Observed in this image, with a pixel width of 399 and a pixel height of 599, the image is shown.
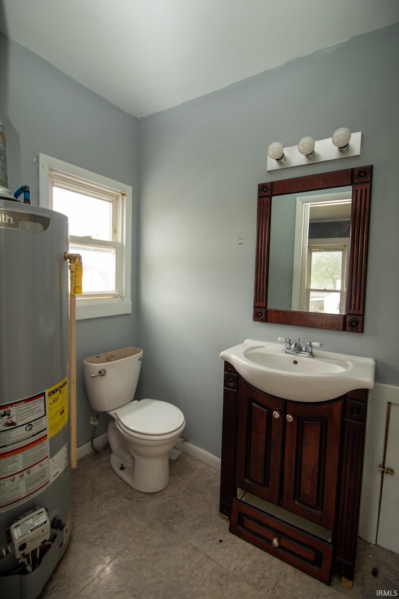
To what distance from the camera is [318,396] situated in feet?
3.80

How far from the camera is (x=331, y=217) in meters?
1.46

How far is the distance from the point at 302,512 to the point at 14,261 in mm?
1593

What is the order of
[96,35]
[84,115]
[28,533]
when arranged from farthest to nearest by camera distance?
[84,115]
[96,35]
[28,533]

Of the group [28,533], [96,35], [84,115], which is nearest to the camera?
[28,533]

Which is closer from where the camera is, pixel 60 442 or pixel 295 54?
pixel 60 442

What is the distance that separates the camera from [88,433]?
2.00 m

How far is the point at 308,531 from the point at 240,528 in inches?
13.0

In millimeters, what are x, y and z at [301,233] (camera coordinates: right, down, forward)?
(575, -371, 1561)

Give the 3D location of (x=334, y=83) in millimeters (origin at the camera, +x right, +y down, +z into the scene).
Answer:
(699, -1115, 1433)

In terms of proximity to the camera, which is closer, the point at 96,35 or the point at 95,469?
the point at 96,35

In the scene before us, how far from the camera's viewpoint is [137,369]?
2.03 m

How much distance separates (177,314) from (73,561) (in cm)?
141

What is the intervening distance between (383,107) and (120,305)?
1972 millimetres

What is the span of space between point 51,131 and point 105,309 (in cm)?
117

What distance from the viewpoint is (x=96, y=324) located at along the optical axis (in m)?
2.01

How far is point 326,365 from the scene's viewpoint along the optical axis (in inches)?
53.7

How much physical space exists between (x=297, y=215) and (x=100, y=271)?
1.44 m

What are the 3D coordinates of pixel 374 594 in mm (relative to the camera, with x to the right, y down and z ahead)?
(726, 1218, 1145)

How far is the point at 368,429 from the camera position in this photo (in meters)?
1.39

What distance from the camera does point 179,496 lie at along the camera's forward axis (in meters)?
1.66

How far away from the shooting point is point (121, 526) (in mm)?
1443
